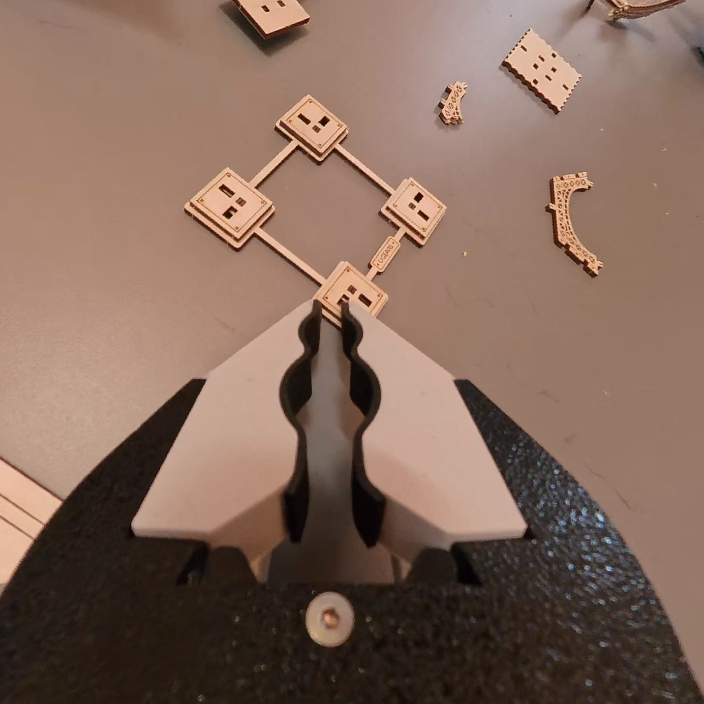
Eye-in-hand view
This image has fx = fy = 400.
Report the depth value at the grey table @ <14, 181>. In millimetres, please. 127
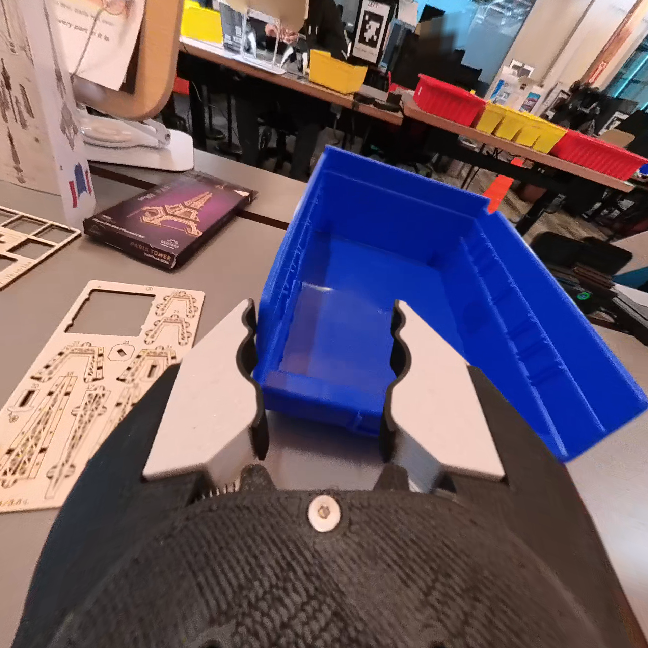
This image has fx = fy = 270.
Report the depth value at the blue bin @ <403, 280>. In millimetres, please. 348
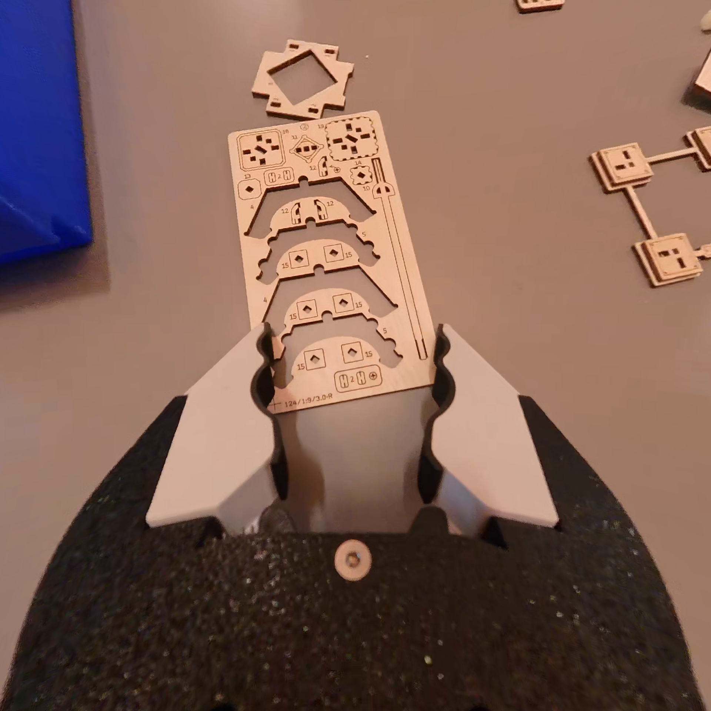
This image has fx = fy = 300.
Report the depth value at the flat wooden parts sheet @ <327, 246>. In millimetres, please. 161
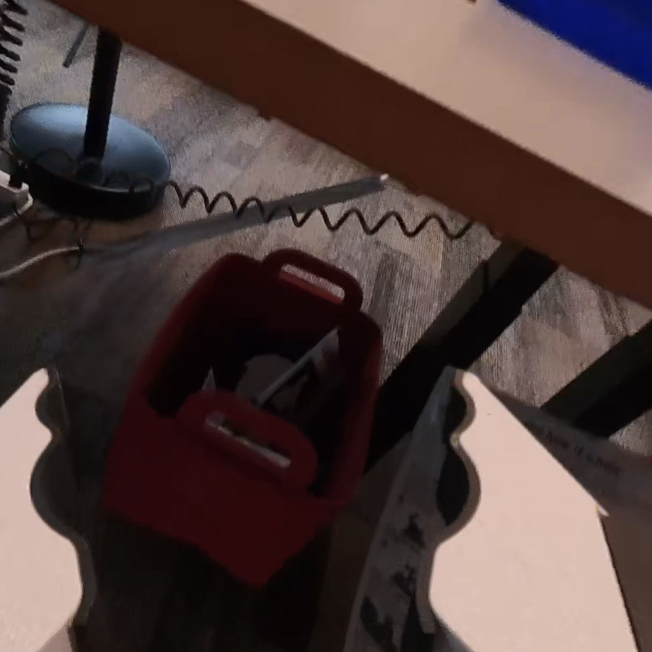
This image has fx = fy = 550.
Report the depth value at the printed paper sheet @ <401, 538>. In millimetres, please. 518
